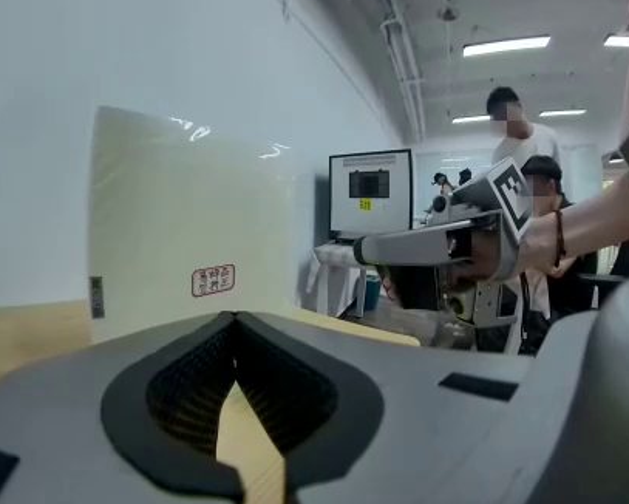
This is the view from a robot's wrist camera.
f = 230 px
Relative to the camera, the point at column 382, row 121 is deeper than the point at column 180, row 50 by 258 centimeters.
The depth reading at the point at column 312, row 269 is 126 centimeters.
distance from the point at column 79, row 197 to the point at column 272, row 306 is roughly 45 centimeters
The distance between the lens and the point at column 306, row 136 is 114 centimeters.
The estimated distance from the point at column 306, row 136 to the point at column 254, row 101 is 44 centimeters.
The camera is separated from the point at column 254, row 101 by 74 centimeters.
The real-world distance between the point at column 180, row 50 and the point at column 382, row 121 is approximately 316 centimeters.
